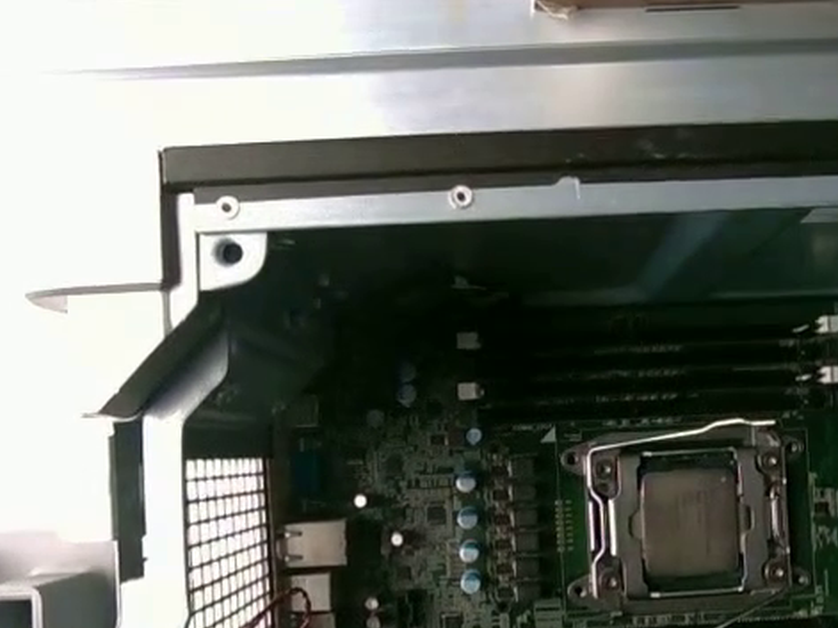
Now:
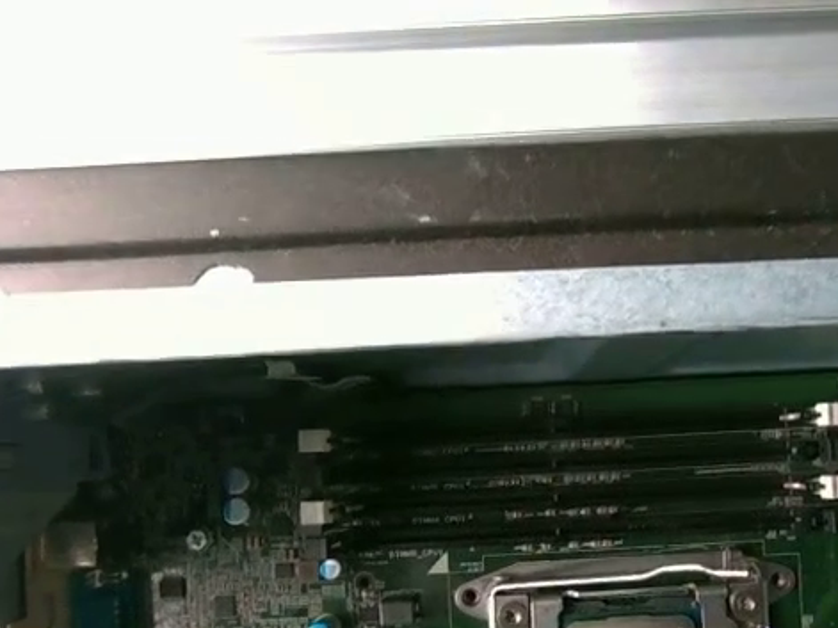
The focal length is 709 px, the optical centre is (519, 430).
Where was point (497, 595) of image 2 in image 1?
[592, 454]
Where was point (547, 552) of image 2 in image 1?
[626, 426]
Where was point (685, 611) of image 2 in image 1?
[727, 465]
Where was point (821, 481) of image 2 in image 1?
[822, 371]
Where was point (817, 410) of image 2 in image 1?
[820, 321]
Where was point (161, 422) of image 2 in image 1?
[346, 333]
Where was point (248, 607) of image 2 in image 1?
[410, 466]
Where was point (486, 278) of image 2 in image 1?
[683, 183]
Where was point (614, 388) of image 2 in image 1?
[674, 309]
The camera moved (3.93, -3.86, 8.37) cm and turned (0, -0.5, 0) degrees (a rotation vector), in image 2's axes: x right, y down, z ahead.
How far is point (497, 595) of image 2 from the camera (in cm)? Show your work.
In image 1: (592, 454)
Lens distortion: small
Without the rotation = (592, 454) rotated by (0, 0.5, 0) degrees = (598, 454)
Disparity in y = 454 - 595 = -141 px
Pixels from centre = 454 - 430 = 24 px
Depth = (focal length * move down - pixels from centre * move ahead) / disparity = (709 * (-3.86) - 24 * 8.37) / (-141) = (-2736.74 - 200.88) / (-141) = -2937.62 / (-141) = 20.8 cm
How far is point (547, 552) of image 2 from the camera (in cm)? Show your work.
In image 1: (626, 426)
Lens distortion: small
Without the rotation = (626, 426) rotated by (0, 0.5, 0) degrees = (632, 426)
Disparity in y = 426 - 552 = -126 px
Pixels from centre = 426 - 430 = -4 px
Depth = (focal length * move down - pixels from centre * move ahead) / disparity = (709 * (-3.86) - (-4) * 8.37) / (-126) = (-2736.74 - (-33.48)) / (-126) = -2703.26 / (-126) = 21.5 cm
